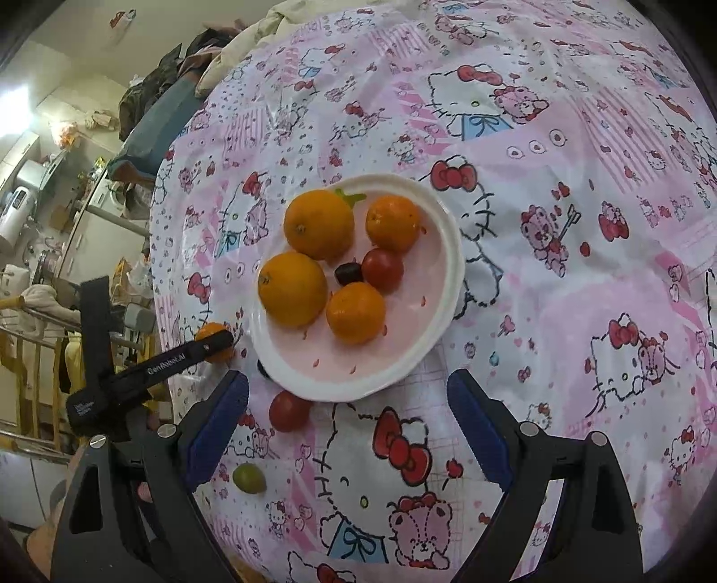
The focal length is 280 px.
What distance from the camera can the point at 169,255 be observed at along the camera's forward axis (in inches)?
16.87

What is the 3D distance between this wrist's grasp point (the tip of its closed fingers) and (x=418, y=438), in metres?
0.080

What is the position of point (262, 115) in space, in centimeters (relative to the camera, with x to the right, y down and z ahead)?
(-15.6, -33.6, 40.9)

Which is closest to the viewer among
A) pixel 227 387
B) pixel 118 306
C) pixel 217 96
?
pixel 227 387

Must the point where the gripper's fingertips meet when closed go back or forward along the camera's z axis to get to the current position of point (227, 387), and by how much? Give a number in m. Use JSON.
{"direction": "back", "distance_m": 0.034}

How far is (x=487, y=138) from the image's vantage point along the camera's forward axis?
0.188m

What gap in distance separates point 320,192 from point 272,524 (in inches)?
12.16

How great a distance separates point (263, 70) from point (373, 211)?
564 mm

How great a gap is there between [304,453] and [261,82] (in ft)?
2.164

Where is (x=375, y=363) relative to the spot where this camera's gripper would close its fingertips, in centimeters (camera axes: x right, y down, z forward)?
(1.9, 0.9, 6.3)

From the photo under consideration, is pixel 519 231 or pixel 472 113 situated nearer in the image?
pixel 519 231

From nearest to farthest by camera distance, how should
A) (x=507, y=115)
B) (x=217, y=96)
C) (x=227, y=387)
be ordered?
(x=227, y=387)
(x=507, y=115)
(x=217, y=96)

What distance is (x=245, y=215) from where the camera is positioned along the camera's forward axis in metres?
0.334

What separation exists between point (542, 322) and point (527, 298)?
19mm

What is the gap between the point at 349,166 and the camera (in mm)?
270

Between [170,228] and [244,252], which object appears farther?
[170,228]

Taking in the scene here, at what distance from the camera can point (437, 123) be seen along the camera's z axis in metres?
0.224

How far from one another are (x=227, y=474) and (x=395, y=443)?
0.193 m

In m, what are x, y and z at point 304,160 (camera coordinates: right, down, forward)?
(-0.051, -0.162, 0.295)

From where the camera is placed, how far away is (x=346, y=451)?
190 mm

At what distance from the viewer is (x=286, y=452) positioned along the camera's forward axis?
0.218m

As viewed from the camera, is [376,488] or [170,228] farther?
[170,228]

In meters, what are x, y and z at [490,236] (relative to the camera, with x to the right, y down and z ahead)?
(0.103, -0.045, 0.176)

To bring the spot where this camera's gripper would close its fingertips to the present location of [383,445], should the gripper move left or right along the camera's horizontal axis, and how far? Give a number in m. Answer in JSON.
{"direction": "right", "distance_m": 0.025}

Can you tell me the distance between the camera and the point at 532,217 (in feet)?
0.516

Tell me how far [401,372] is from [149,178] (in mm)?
577

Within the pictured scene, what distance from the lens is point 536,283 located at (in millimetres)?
155
